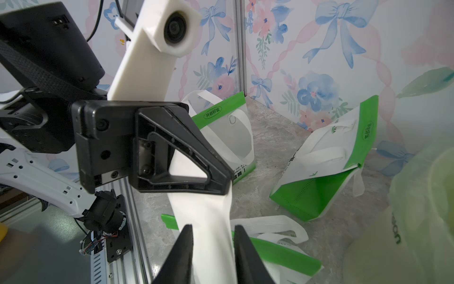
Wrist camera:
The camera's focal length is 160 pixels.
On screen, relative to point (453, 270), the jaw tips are higher.
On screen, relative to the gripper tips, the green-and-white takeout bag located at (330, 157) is higher.
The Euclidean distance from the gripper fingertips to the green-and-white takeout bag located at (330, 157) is 309 millimeters.
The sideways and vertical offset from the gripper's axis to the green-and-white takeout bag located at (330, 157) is 219 millimeters to the right and 75 millimeters down.
